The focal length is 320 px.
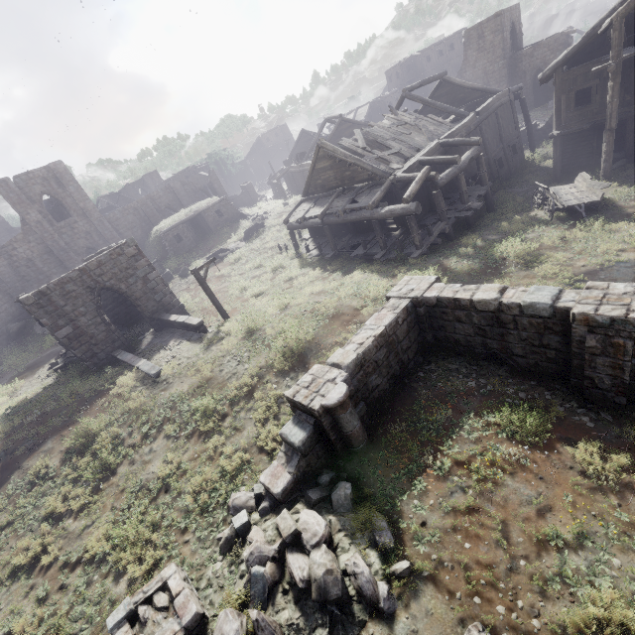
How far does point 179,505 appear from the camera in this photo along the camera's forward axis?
8.62m

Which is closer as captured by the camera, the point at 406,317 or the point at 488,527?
the point at 488,527

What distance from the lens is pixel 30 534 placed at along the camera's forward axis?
9.41 m

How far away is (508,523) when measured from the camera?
19.8ft

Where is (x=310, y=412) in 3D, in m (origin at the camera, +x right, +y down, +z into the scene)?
(-0.18, 2.31, 7.73)

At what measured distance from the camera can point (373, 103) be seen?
159 feet

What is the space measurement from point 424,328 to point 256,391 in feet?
20.8

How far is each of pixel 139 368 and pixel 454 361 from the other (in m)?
13.0

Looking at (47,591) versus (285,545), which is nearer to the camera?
(285,545)

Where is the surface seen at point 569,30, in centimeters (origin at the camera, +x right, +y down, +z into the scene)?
(2636, -3011, 3328)

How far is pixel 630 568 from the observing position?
495 cm

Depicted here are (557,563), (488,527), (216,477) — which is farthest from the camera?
(216,477)

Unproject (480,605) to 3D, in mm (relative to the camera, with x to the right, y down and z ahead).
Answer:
(2677, 4727, 5207)

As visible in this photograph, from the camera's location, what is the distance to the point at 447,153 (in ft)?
65.6

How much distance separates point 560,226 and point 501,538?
14.6 metres

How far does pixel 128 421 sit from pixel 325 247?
53.4ft

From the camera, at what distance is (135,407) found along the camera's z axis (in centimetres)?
1256

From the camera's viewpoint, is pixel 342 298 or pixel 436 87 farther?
pixel 436 87

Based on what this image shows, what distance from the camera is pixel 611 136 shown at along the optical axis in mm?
15984

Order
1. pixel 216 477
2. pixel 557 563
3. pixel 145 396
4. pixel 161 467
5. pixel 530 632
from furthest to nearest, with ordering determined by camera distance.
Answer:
pixel 145 396 > pixel 161 467 > pixel 216 477 > pixel 557 563 > pixel 530 632

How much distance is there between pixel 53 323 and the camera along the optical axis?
52.0 ft

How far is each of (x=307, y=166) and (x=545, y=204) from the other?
25.5 meters

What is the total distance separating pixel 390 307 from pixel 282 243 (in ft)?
61.9
